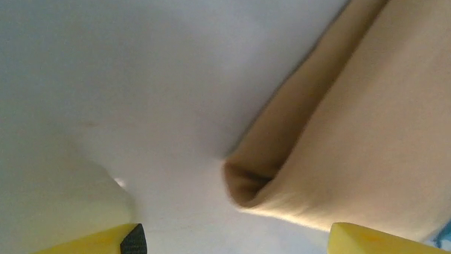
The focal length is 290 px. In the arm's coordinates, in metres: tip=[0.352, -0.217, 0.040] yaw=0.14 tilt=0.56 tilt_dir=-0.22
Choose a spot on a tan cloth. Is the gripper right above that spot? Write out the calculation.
Tan cloth: pixel (391, 62)
Where the gripper would land: (208, 197)
Offset right in the image ~ 0.068 m
Offset up in the image ~ 0.041 m
Image right, in the arm's axes = (cos(yaw), sin(yaw)) = (cos(0.14), sin(0.14)) = (0.990, 0.140)
Image up, in the arm's axes = (-sin(yaw), cos(yaw)) = (-0.140, 0.990)
Move = offset right * image right + offset up * image up = 0.068 * (0.990, 0.140) + 0.041 * (-0.140, 0.990) = (0.062, 0.050) m
Goal = tip + move = (0.352, -0.217) + (0.062, 0.050) = (0.414, -0.167) m
Length of the move = sqrt(0.062**2 + 0.050**2) = 0.080 m
Lined up (within 0.02 m)? 0.080 >= 0.02, so no
